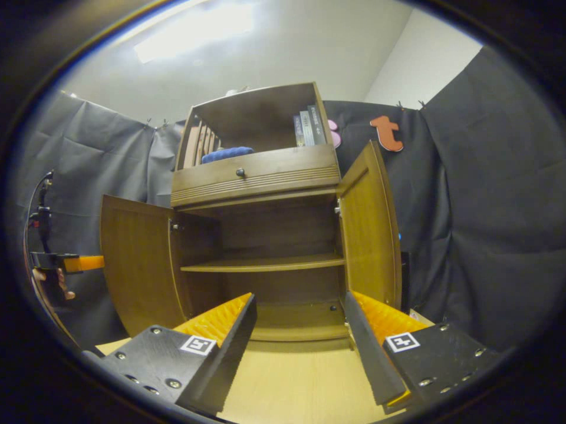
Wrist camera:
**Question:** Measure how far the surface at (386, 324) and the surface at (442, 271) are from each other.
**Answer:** 108.0cm

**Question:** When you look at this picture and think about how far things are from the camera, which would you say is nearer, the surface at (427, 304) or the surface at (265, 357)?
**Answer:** the surface at (265, 357)

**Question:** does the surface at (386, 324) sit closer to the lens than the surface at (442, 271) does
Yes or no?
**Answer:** yes

